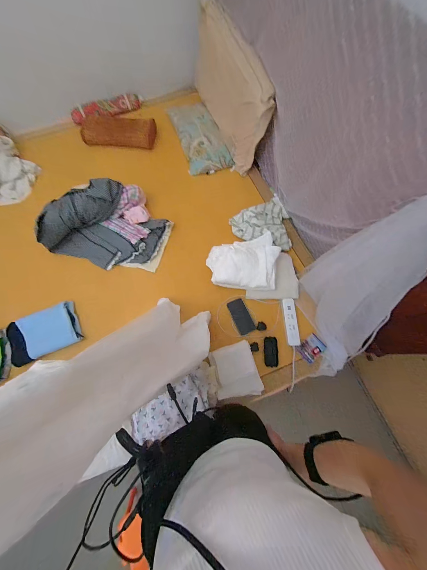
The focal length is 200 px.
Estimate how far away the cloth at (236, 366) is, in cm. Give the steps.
Endpoints: (232, 344), (243, 397)
True span: about 20.5 cm
Apparent span = sqrt((243 - 232)^2 + (397 - 344)^2) = 54 px
Depth = focal length * true span / apparent span = 200 * 20.5 / 54 = 75.9 cm
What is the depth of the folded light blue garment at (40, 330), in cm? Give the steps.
Endpoints: (10, 347), (78, 318)
True span: about 30.6 cm
Apparent span = sqrt((78 - 10)^2 + (347 - 318)^2) = 74 px
Depth = focal length * true span / apparent span = 200 * 30.6 / 74 = 82.7 cm
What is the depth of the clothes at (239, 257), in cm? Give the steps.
Endpoints: (205, 261), (276, 261)
True span: about 30.7 cm
Apparent span = 276 - 205 = 71 px
Depth = focal length * true span / apparent span = 200 * 30.7 / 71 = 86.5 cm
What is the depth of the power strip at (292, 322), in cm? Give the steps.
Endpoints: (287, 298), (294, 347)
True span: about 19.6 cm
Apparent span = sqrt((294 - 287)^2 + (347 - 298)^2) = 49 px
Depth = focal length * true span / apparent span = 200 * 19.6 / 49 = 80.0 cm
